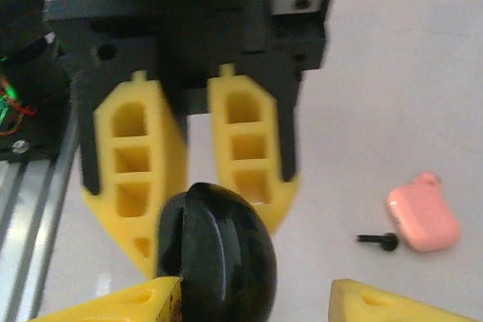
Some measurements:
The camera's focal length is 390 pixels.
The real-world width of the pink case at (422,219) is close to 4.7 centimeters.
Seen from the camera, the pink case at (422,219) lies at a depth of 31.0 centimeters.
In camera coordinates, the dark earbud at (378,240) has a depth of 31.2 centimeters.
